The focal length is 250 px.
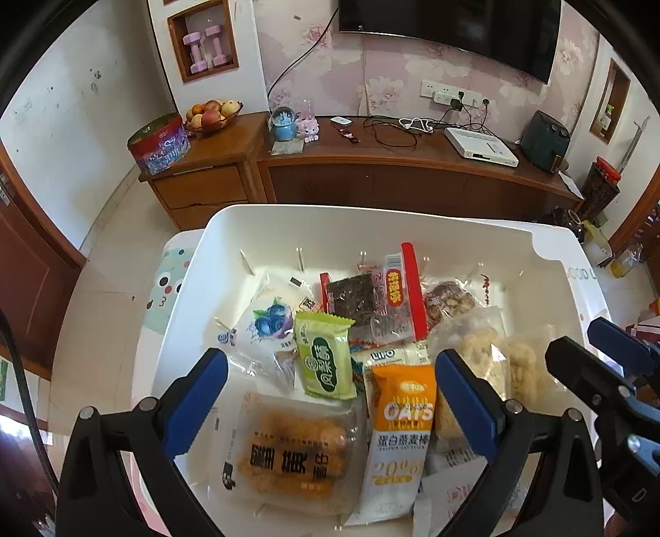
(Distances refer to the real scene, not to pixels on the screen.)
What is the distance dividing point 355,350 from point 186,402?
12.9 centimetres

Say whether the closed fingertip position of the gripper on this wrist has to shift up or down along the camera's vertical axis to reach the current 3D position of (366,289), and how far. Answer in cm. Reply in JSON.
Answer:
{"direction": "up", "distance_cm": 2.8}

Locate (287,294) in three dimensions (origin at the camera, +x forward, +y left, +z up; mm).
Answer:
(216, 35, -12)

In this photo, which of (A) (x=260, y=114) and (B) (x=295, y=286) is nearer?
(B) (x=295, y=286)

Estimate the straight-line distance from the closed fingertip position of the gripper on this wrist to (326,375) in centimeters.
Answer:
5.6

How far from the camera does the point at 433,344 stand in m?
0.178

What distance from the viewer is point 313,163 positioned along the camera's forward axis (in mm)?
921

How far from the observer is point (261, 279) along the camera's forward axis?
25.4 centimetres

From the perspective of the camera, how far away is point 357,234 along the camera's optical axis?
0.687 feet

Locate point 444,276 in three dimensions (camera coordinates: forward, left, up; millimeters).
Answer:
(240, -118, 4)

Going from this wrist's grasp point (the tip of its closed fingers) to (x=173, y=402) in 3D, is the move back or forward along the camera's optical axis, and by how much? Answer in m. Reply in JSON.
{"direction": "back", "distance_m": 0.064}

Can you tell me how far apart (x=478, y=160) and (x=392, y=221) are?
1.038m

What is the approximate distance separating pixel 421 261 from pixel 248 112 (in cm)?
114.4

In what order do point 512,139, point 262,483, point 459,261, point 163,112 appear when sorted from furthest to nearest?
point 163,112 → point 512,139 → point 459,261 → point 262,483

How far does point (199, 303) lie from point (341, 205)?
40.52 inches

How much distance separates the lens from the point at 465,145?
34.44 inches

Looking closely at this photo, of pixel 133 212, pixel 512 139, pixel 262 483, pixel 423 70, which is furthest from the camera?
pixel 133 212

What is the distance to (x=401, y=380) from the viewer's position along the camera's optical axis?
0.152 metres

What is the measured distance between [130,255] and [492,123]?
2211 millimetres

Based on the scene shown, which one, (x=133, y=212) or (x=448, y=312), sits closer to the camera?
(x=448, y=312)

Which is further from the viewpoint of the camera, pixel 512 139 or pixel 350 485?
pixel 512 139

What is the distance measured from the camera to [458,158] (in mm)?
887

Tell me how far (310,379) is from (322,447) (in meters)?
0.053

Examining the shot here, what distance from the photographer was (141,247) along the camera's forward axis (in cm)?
119.8

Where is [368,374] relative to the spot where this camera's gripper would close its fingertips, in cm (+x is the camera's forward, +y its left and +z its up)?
(3.4, -2.8, -2.9)

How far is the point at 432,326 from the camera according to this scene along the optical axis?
191 millimetres

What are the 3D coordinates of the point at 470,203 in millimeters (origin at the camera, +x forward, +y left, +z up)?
(1038, -677, 366)
